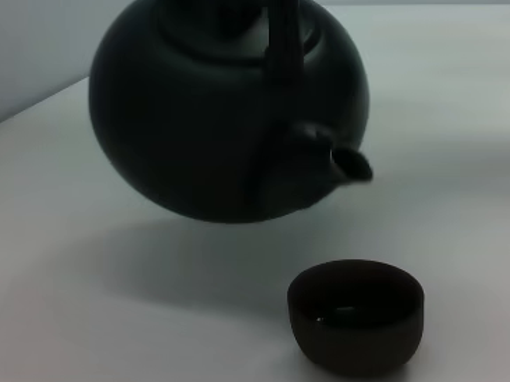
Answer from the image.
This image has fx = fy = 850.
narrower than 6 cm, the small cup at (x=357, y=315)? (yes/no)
Yes.
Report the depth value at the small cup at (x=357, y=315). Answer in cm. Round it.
Roughly 35 cm.
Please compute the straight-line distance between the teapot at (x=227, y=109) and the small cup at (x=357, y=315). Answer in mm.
Roughly 101 mm.
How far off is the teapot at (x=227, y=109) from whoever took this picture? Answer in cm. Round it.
Roughly 33 cm.
